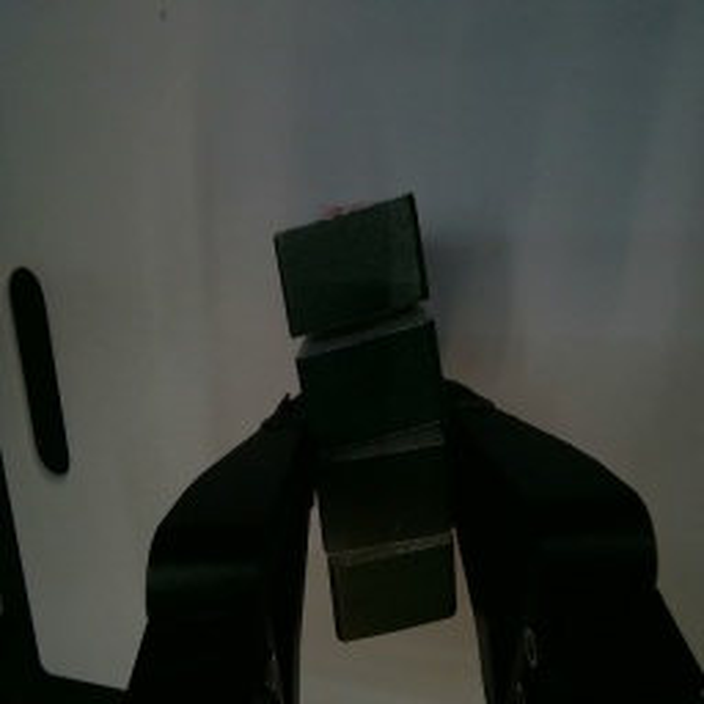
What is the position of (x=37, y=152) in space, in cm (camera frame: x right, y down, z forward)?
(-13.7, -6.4, 18.3)

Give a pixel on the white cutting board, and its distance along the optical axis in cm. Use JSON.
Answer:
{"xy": [548, 196], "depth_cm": 13.9}

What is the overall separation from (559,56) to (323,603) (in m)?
0.178

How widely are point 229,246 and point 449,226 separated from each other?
0.085 m

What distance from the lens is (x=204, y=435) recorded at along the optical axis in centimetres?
18.7

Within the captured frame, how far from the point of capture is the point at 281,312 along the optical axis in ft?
0.555

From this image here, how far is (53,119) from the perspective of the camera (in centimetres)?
17.8

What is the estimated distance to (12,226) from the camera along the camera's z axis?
7.57 inches

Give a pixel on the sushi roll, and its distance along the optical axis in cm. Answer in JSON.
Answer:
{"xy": [358, 306], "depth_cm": 9.9}

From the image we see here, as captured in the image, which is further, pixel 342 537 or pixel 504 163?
pixel 504 163

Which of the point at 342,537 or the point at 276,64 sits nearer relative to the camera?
the point at 342,537

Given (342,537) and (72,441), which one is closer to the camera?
(342,537)

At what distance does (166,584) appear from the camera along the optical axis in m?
0.070

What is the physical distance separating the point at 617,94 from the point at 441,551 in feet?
0.376

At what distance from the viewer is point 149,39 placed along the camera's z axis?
0.163m

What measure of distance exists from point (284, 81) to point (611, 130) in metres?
0.109

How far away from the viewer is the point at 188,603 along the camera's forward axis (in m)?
0.070

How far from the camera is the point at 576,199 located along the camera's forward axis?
0.451ft

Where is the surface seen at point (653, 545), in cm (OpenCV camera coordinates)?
(5.0, 2.4, 7.1)
